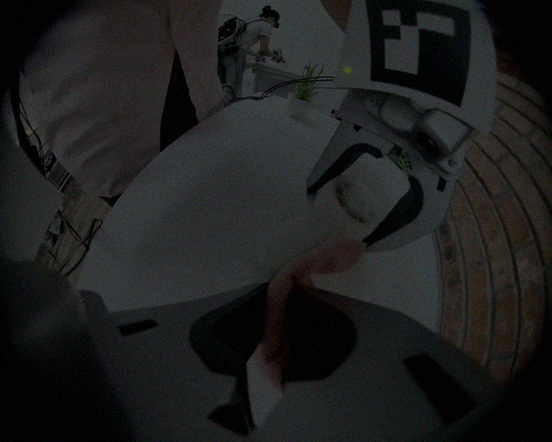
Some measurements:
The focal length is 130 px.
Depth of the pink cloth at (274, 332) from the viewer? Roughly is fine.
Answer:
Depth: 7 centimetres.
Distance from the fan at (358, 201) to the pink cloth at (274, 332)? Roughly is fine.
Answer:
Around 14 centimetres.
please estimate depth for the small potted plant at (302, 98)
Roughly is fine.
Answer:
23 centimetres.
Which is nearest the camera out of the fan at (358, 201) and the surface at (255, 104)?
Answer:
The fan at (358, 201) is nearer.
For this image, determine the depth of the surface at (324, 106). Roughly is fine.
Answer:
Close to 157 centimetres.
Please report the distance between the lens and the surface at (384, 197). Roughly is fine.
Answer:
Somewhere near 21 centimetres.
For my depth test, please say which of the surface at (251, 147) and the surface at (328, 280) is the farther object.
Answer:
The surface at (251, 147) is the more distant one.
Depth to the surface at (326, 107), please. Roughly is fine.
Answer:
The camera is 157 centimetres from the surface at (326, 107).
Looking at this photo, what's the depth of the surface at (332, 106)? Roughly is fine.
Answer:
Around 151 centimetres.
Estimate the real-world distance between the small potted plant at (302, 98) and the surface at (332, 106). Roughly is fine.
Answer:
I'd say 207 centimetres.
